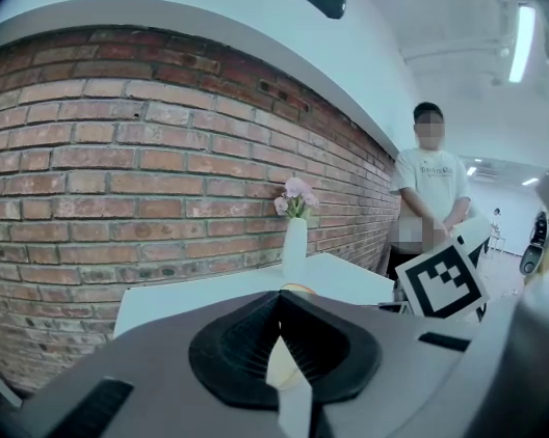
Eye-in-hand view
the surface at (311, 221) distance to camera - 65 centimeters
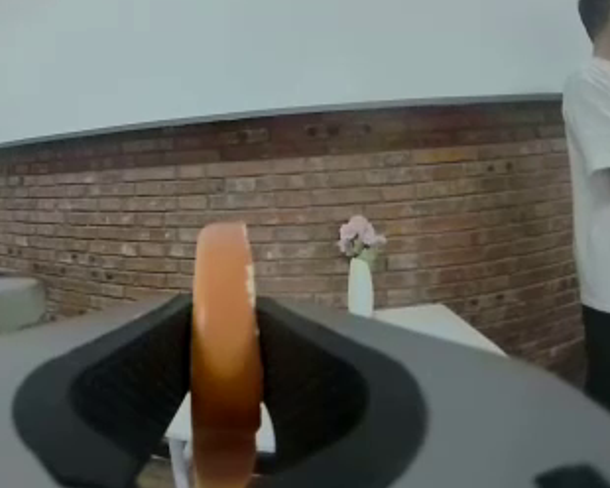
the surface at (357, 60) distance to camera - 80 centimeters
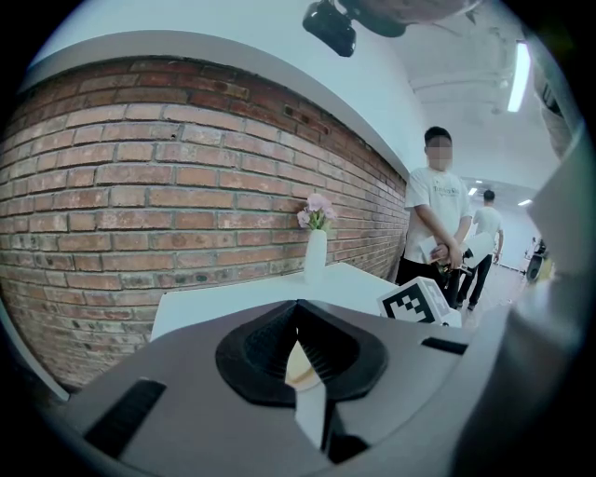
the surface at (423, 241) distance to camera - 69 centimeters
